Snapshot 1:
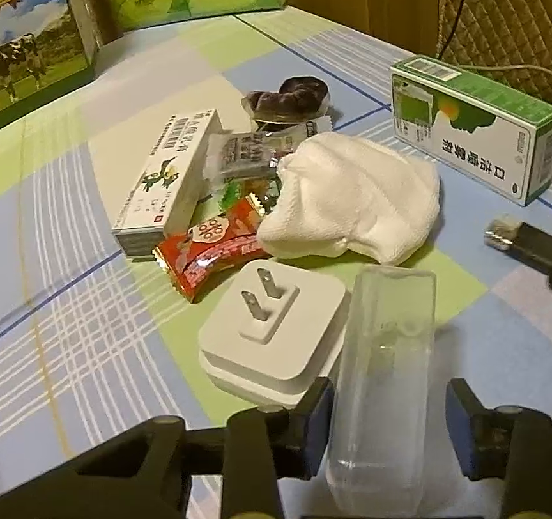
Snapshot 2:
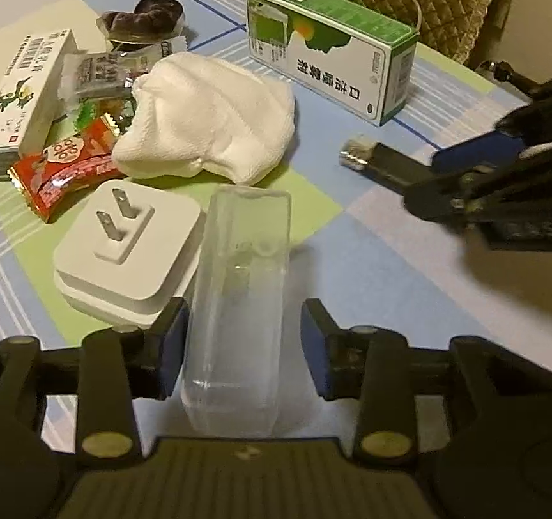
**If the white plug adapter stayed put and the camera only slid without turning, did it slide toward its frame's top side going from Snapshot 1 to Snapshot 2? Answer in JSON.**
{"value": "no"}

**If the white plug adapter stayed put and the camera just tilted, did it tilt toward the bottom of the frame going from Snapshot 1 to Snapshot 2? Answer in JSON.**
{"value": "yes"}

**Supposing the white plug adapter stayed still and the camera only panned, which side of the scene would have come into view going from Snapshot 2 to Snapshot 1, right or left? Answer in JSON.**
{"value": "left"}

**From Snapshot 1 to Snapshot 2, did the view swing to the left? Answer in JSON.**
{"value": "no"}

